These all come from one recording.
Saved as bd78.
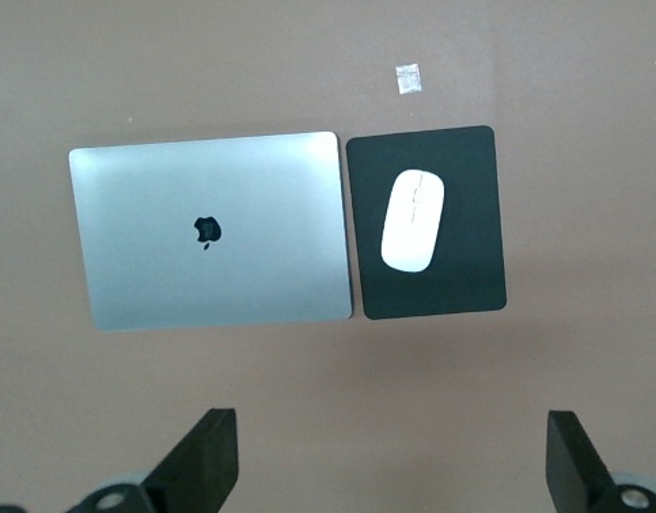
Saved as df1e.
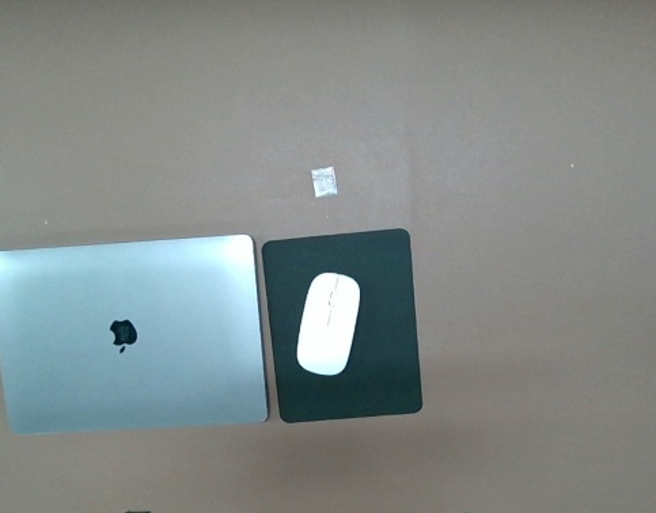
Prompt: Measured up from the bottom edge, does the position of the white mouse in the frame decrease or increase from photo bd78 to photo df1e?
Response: decrease

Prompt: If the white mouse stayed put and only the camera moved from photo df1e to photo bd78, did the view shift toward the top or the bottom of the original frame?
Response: the bottom

